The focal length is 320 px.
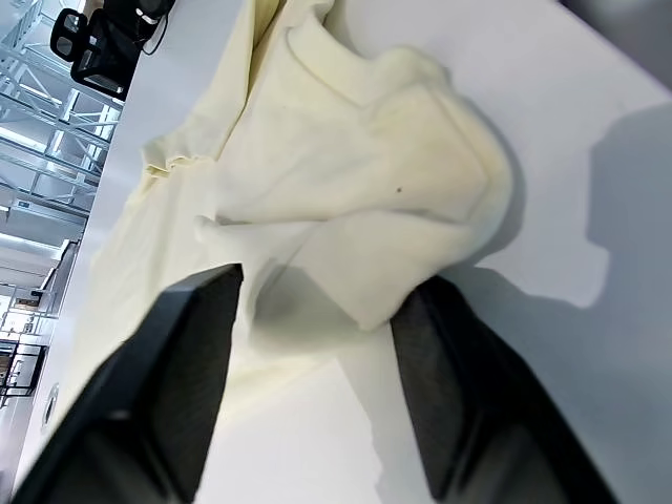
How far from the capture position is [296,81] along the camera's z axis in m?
0.156

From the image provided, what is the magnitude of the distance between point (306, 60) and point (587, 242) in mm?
139

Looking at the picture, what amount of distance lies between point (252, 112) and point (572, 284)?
17.7cm

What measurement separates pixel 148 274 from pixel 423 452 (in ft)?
0.815

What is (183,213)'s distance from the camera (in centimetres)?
23.7

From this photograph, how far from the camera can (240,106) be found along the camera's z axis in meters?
0.219

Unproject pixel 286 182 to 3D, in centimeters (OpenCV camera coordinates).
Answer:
(-2.2, -3.8, 14.3)

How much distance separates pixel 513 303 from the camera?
0.073m

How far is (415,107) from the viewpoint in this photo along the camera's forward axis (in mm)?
91

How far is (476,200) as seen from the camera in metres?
0.077

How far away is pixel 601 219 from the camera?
6.8 cm

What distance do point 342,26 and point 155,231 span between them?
0.683 ft

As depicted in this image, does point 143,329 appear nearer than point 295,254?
Yes

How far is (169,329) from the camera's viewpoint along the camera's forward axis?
6.2 centimetres

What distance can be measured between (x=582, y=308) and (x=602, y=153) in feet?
0.113

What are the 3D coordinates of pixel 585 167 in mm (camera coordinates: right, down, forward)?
(56, -22, 71)

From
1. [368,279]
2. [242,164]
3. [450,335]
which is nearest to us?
[450,335]

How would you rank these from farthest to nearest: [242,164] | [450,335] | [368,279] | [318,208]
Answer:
[242,164] > [318,208] > [368,279] > [450,335]

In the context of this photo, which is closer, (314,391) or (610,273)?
(610,273)

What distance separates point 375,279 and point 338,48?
109 millimetres

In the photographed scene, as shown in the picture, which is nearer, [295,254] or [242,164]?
[295,254]

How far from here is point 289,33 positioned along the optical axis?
0.554 ft

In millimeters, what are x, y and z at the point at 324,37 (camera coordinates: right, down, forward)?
(-5, -101, 140)
